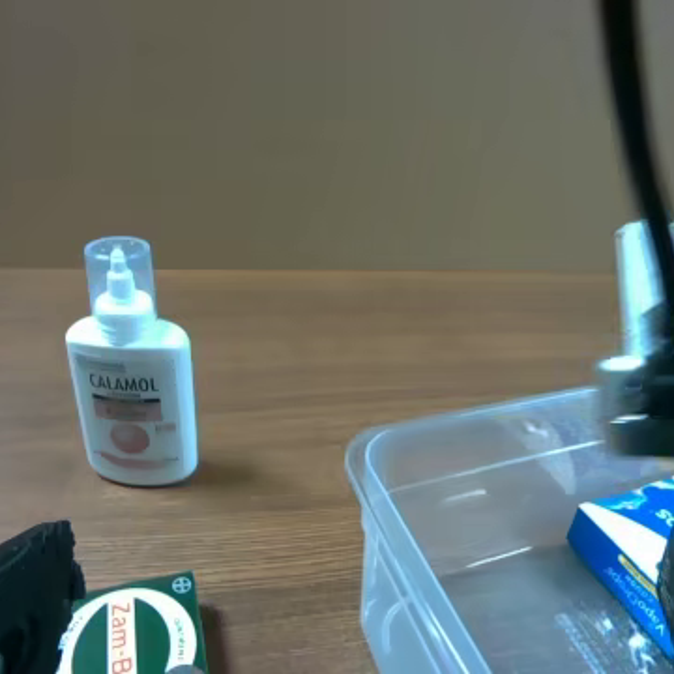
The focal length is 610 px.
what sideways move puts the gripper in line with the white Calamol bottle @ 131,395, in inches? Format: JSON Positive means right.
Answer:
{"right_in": -4.8}
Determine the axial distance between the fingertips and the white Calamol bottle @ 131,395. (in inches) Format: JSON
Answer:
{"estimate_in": 7.6}
